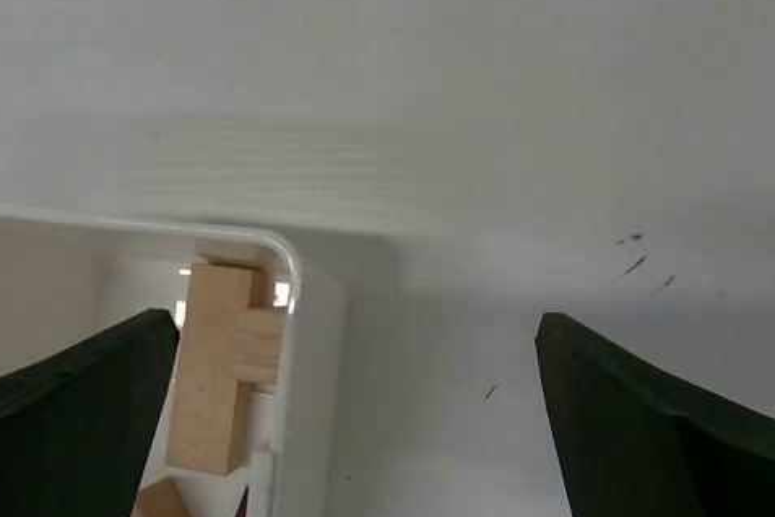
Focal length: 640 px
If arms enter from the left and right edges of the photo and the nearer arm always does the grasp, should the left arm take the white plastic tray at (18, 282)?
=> yes
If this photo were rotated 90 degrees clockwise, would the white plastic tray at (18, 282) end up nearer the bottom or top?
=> top
